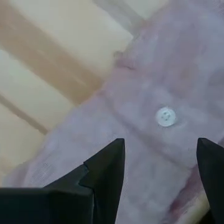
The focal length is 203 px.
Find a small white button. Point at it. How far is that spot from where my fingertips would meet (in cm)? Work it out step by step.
Where the fingertips would meet: at (161, 147), depth ≈ 10.9 cm
Small white button: at (165, 116), depth ≈ 20.8 cm
Forward = object depth - fingertip depth = 20.8 - 10.9 = 9.9 cm
Right of the fingertips ≈ 1.4 cm
Down from the fingertips ≈ -1.5 cm
Total distance = √(forward² + right² + down²) = √(9.9² + 1.4² + (-1.5)²) = 10.1 cm
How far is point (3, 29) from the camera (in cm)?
19.3
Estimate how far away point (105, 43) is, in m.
0.21
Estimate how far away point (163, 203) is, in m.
0.22
